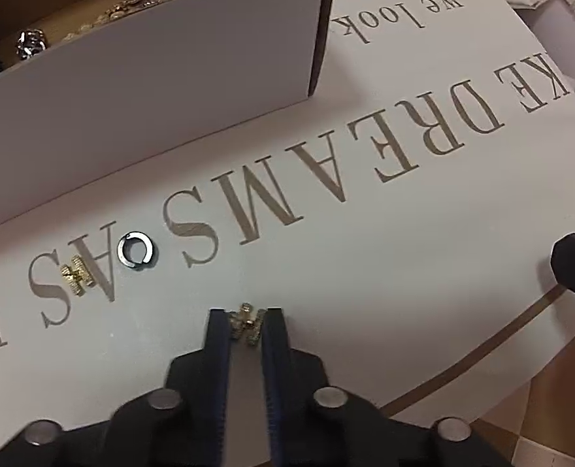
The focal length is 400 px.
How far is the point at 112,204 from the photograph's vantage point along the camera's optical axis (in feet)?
0.463

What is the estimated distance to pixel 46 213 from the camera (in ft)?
0.453

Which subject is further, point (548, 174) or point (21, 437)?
point (548, 174)

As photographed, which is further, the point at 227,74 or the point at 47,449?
the point at 227,74

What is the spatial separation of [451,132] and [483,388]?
0.341ft

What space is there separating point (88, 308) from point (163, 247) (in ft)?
0.118

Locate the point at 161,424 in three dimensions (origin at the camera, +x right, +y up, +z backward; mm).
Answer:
(-24, -39, -71)

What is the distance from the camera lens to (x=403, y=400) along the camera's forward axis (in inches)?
5.02

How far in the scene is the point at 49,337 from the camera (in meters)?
0.125

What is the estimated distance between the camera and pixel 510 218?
149 millimetres

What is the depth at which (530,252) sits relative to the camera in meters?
0.146

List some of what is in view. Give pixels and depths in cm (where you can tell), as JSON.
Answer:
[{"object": "open white cardboard box", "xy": [83, 125], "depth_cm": 11.1}, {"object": "dark metal ring", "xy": [136, 247]}, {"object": "small gold earring", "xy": [247, 322], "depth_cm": 13.0}]

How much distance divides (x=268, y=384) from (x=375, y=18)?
172 mm

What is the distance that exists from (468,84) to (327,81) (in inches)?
2.75

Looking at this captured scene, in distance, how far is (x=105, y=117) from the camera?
113mm

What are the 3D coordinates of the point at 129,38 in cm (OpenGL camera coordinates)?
(-3.9, 5.0, -8.8)

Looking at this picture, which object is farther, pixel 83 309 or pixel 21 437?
pixel 83 309

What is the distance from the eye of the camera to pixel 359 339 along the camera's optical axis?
0.436ft
